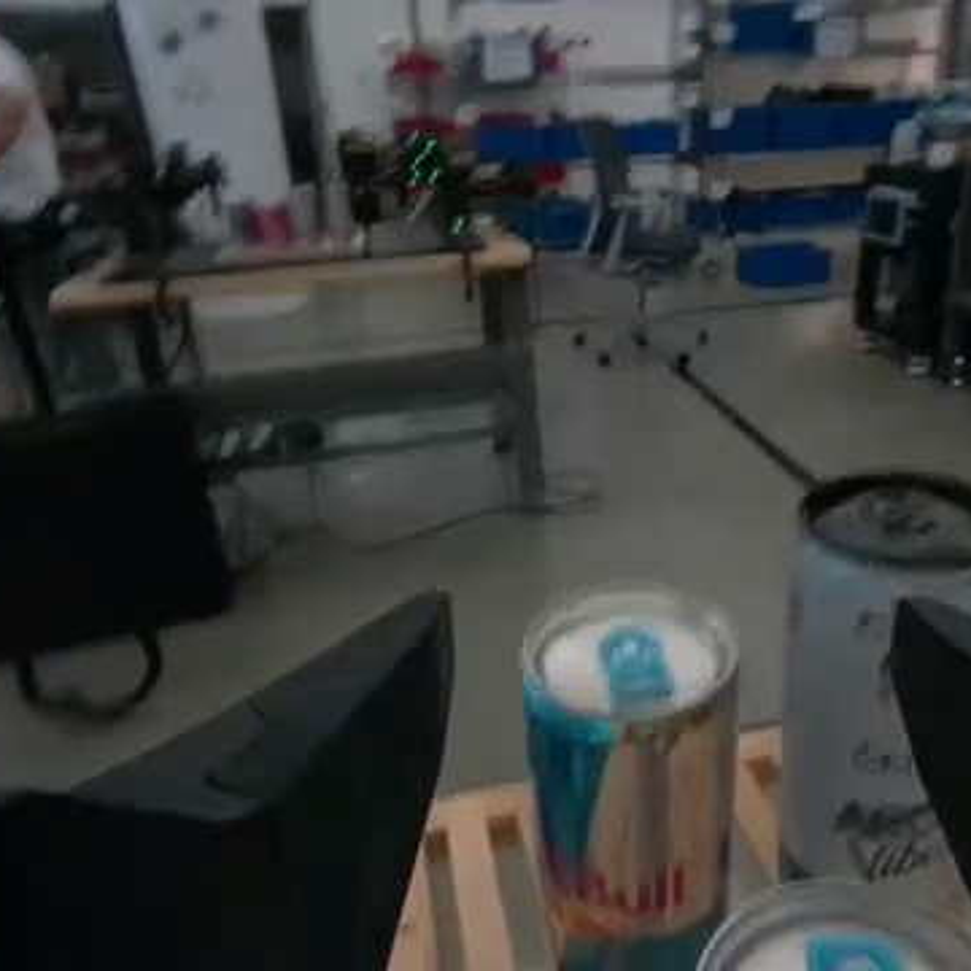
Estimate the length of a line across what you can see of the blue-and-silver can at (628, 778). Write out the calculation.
Physical size ≈ 4.9 cm
Edge pixels: (530, 778), (732, 778)
Size in pixels = 732 - 530 = 202 px
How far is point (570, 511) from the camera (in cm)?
292.4
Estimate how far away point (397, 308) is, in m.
3.286
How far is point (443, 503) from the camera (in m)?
3.022
